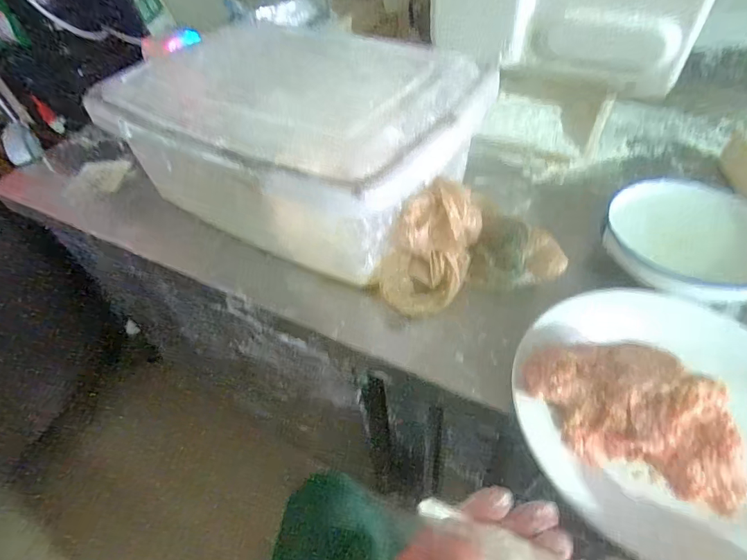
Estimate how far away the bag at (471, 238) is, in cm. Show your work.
Edge pixels: (378, 266), (567, 265)
True size ≈ 18.3 cm
Apparent size = √((567 - 378)² + (266 - 265)²) = 189 px
Focal length ≈ 430 px
Depth = focal length · true size / apparent size = 430 · 18.3 / 189 = 41.6 cm
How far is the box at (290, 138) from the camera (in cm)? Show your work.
Edge pixels: (152, 57), (460, 180)
True size ≈ 38.5 cm
Apparent size = √((460 - 152)² + (180 - 57)²) = 332 px
Depth = focal length · true size / apparent size = 430 · 38.5 / 332 = 49.9 cm
